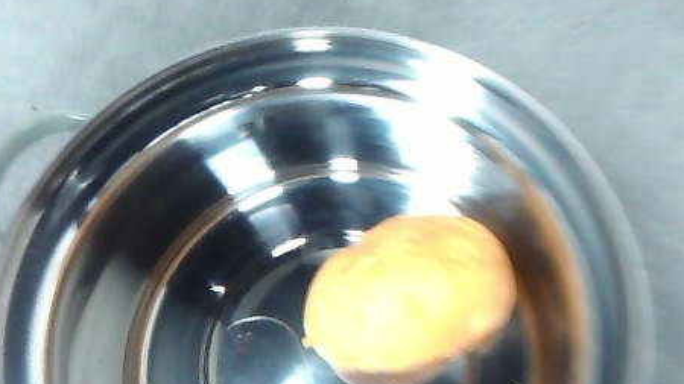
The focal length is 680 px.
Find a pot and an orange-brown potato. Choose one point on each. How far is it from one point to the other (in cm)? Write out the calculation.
Pot: pixel (34, 311), depth ≈ 25.6 cm
Orange-brown potato: pixel (408, 299), depth ≈ 26.8 cm
Offset in the image plane ≈ 13.9 cm
Depth offset = 26.8 − 25.6 = 1.2 cm
Straight-line distance = √(offset in the image plane² + depth offset²) = √(13.9² + 1.2²) = 14.0 cm
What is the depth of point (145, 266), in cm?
30.1
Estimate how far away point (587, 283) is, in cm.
25.7
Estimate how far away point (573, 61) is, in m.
0.406
